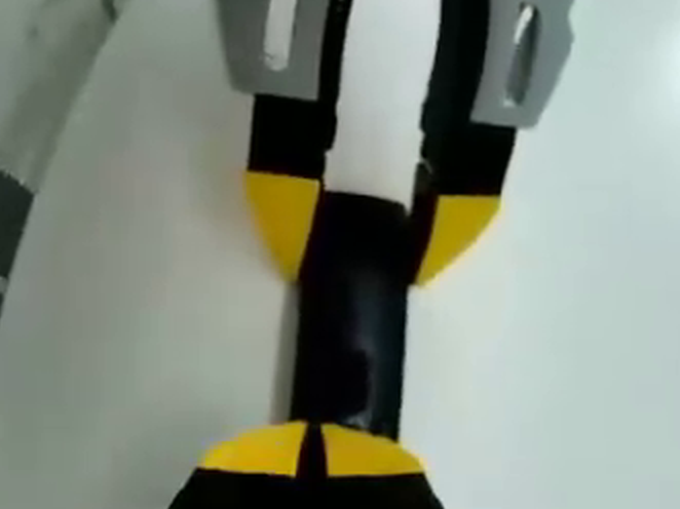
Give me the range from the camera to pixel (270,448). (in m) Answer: 0.09 meters
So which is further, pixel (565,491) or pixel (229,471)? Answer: Pixel (565,491)
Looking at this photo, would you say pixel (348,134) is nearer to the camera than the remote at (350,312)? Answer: No
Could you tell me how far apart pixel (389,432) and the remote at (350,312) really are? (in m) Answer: 0.04 meters
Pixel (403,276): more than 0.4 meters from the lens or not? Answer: No
